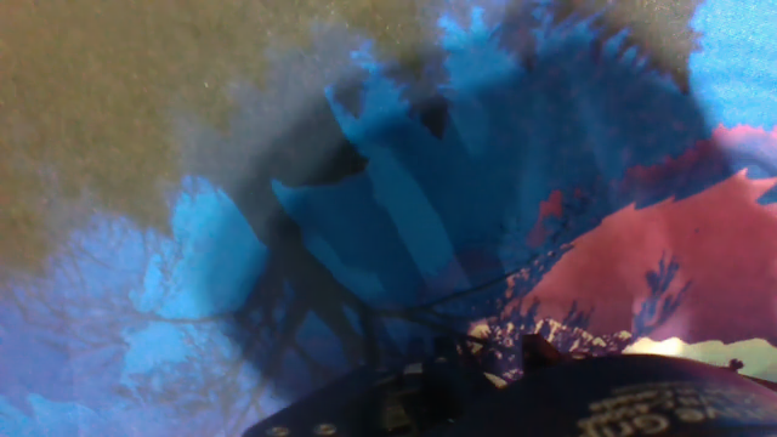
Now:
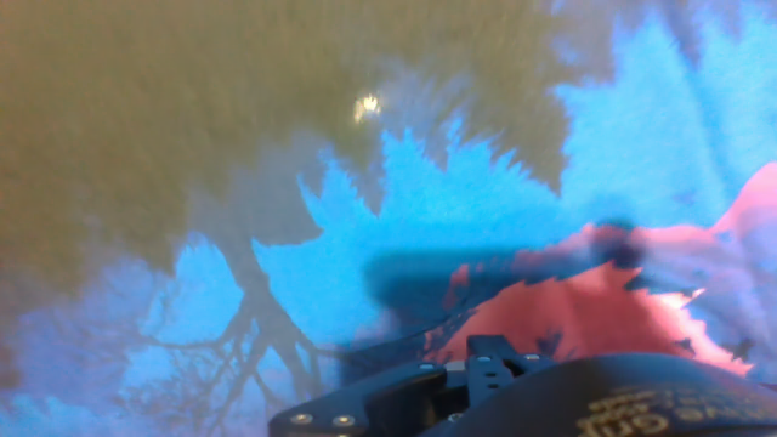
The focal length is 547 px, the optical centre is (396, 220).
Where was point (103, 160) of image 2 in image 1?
[45, 80]
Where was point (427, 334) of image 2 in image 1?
[509, 279]
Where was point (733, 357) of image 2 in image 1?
out of view
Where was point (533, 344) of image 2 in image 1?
[639, 281]
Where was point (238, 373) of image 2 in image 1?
[272, 345]
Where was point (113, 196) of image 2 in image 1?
[68, 131]
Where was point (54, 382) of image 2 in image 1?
[35, 377]
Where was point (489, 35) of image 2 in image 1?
out of view
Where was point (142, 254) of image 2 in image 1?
[123, 208]
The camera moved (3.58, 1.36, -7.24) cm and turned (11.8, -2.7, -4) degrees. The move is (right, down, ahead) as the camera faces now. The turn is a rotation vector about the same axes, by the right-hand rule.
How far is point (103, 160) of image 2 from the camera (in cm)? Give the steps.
In image 1: (45, 80)
Lens distortion: small
Corrected for the turn = (45, 80) rotated by (-11.8, 2.7, 4) degrees = (97, 176)
Disparity in y = 176 - 160 = 16 px
Pixels from centre = 176 - 220 = -44 px
Depth = (focal length * move down - pixels from centre * move ahead) / disparity = (547 * 1.36 - (-44) * (-7.24)) / 16 = (743.92 - 318.56) / 16 = 425.36 / 16 = 26.6 cm
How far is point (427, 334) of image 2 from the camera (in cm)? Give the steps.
In image 1: (509, 279)
Lens distortion: small
Corrected for the turn = (509, 279) rotated by (-11.8, 2.7, 4) degrees = (533, 408)
Disparity in x = 533 - 427 = 106 px
Pixels from centre = 533 - 396 = 137 px
Depth = (focal length * move right - pixels from centre * move ahead) / disparity = (547 * 3.58 - 137 * (-7.24)) / 106 = (1958.26 - (-991.88)) / 106 = 2950.14 / 106 = 27.8 cm
